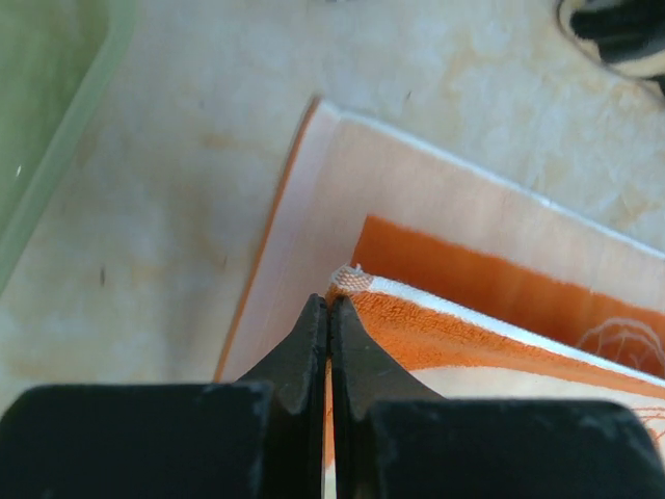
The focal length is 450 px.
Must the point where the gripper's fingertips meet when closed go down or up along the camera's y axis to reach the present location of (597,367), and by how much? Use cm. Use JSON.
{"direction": "down", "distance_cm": 4.1}

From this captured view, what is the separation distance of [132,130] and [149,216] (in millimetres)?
40

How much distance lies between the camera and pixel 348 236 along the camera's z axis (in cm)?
25.3

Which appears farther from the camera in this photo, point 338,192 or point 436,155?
point 436,155

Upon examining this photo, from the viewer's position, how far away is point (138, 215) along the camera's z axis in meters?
0.208

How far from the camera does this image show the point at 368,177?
253mm

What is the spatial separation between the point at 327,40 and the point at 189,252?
131 mm

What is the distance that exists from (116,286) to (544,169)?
0.275 metres

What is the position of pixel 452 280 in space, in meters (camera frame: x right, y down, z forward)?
(0.076, 0.020, 0.286)

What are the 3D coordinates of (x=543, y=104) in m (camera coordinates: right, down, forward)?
(0.141, -0.097, 0.299)

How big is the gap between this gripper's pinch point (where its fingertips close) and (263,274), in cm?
9.4

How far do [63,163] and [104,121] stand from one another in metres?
0.025

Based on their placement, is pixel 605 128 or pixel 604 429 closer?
pixel 604 429

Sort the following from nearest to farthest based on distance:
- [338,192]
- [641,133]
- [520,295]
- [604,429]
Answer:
1. [604,429]
2. [338,192]
3. [520,295]
4. [641,133]

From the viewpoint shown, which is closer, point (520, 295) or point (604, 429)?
point (604, 429)

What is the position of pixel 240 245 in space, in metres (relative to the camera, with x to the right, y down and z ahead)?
(-0.047, -0.002, 0.229)

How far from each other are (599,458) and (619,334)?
39.9 cm

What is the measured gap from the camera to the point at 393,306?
0.508 ft

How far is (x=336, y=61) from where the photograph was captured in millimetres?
237

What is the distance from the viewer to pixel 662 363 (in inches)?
15.44

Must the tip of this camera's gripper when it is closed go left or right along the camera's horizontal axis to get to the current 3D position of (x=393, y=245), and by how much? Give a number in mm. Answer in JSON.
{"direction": "right", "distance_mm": 36}

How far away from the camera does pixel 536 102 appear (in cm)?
29.6

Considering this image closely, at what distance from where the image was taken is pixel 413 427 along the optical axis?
0.110 feet

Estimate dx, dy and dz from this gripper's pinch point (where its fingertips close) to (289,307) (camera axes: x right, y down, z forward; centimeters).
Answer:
(-2.3, 1.2, 9.5)

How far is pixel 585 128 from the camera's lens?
1.041 feet

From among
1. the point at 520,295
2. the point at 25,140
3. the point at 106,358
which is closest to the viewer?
the point at 25,140

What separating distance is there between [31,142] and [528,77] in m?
0.283
